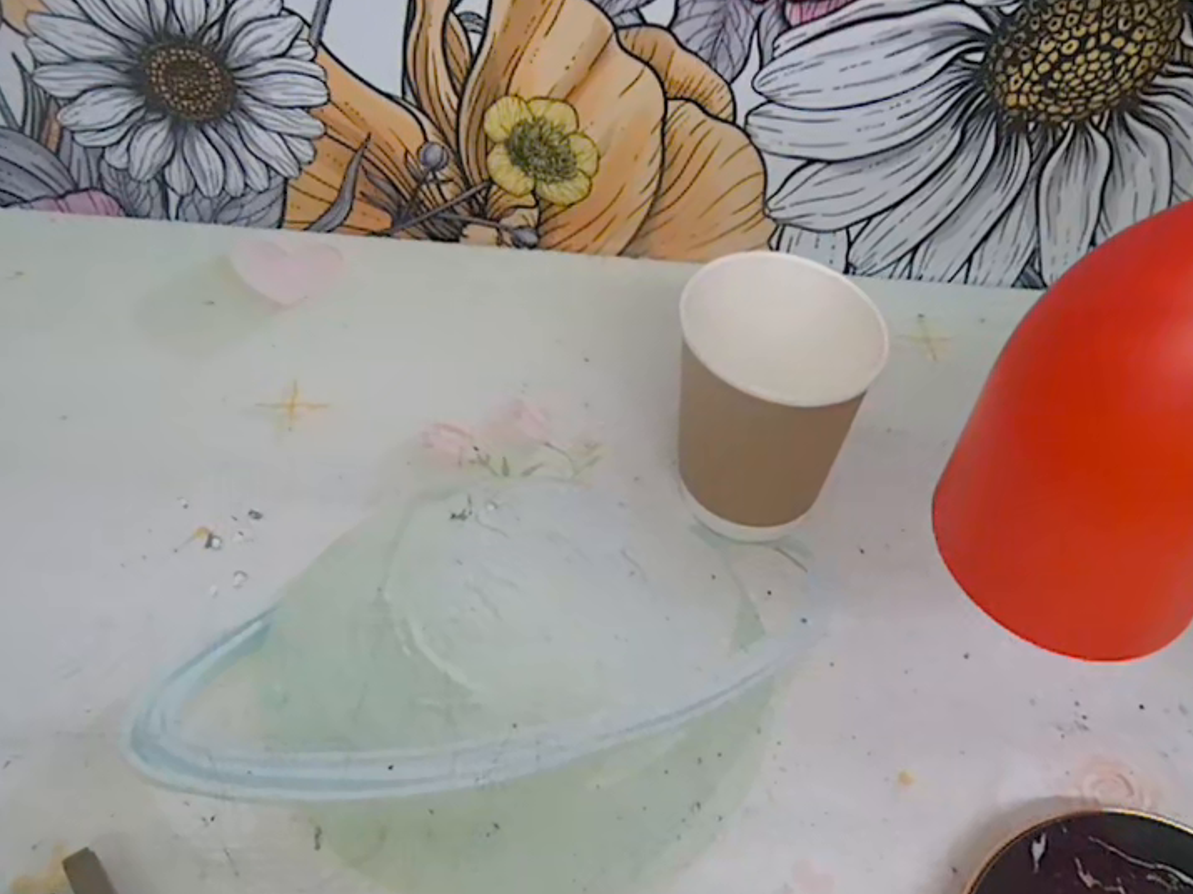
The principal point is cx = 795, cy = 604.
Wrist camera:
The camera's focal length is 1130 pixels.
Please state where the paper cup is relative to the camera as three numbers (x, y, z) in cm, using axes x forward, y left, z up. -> (47.2, -1.0, 9.6)
